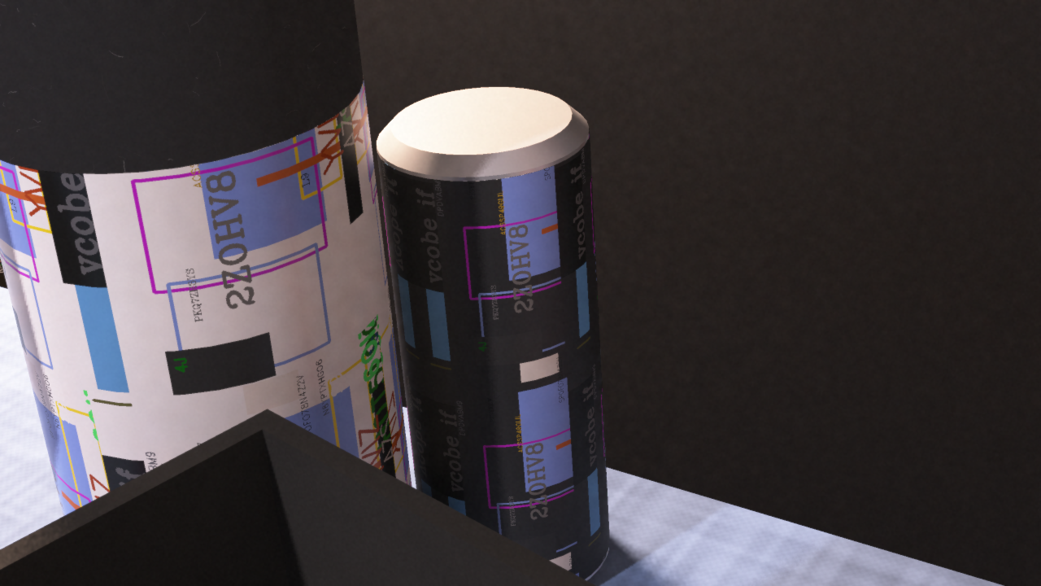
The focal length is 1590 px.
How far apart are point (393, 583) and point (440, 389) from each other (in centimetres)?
12.2

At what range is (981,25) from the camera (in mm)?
549

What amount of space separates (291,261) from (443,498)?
0.340 ft

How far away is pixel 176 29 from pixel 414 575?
0.116 m

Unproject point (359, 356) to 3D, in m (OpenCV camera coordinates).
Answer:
(-0.037, 0.015, 0.367)

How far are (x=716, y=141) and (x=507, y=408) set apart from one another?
0.258 m

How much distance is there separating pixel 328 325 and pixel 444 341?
46 millimetres

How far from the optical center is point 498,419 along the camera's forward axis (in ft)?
1.318

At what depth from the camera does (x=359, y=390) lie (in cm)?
37.0

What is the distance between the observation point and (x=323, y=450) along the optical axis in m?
0.290

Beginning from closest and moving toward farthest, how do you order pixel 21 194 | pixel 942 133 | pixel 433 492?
pixel 21 194 → pixel 433 492 → pixel 942 133

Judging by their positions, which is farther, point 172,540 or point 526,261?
point 526,261

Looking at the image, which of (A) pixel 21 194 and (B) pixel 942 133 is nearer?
(A) pixel 21 194

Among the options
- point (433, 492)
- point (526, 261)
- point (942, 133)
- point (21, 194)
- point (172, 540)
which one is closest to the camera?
point (172, 540)

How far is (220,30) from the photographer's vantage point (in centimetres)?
31.4

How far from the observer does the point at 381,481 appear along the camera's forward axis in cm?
27.9

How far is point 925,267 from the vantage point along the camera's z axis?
601 millimetres

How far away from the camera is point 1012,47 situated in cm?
54.6

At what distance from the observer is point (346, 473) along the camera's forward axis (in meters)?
0.282

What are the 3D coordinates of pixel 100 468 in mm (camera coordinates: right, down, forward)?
(-96, 40, 361)

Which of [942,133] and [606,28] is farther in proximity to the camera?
[606,28]

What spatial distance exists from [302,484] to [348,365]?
72 millimetres

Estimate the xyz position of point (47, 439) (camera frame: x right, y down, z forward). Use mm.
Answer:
(-112, 35, 377)
